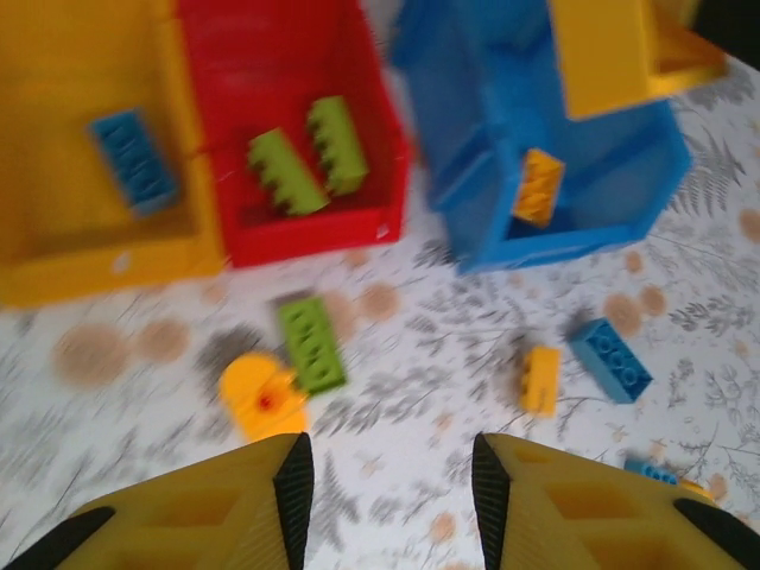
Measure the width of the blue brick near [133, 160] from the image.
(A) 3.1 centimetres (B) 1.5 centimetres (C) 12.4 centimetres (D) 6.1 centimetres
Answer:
(A) 3.1 centimetres
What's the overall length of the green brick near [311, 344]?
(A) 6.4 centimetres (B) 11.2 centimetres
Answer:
(A) 6.4 centimetres
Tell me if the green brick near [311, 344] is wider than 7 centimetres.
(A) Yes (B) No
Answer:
(B) No
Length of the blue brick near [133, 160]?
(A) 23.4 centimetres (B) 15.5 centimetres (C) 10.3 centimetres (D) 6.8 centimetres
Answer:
(D) 6.8 centimetres
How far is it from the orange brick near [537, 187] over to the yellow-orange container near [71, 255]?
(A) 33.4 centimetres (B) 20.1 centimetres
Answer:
(A) 33.4 centimetres
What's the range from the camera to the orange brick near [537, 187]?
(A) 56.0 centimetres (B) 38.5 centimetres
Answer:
(B) 38.5 centimetres
